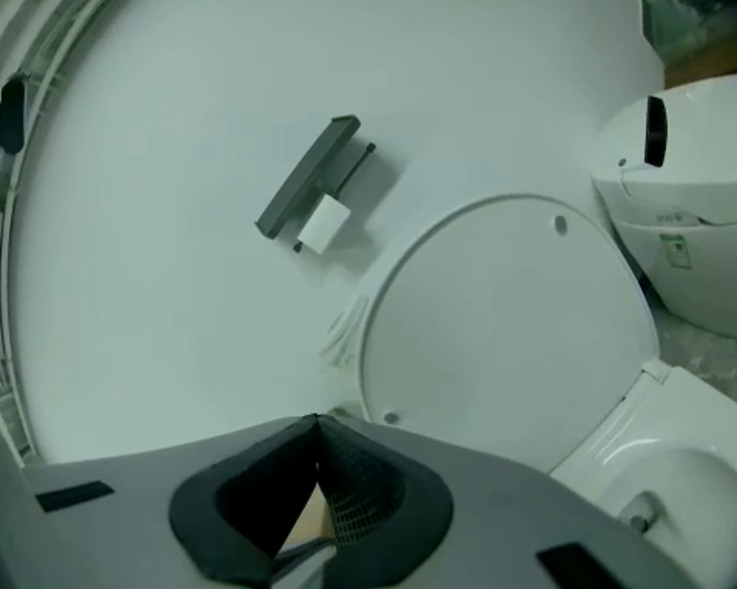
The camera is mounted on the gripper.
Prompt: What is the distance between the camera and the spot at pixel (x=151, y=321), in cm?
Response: 48.6 centimetres

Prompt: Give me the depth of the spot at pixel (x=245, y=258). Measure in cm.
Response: 48.5 centimetres

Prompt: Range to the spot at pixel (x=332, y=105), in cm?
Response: 44.3 centimetres

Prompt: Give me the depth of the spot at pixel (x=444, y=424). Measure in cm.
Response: 26.4 centimetres

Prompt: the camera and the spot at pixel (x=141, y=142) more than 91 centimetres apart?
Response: no

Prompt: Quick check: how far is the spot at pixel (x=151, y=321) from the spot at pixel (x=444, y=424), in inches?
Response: 29.5 inches

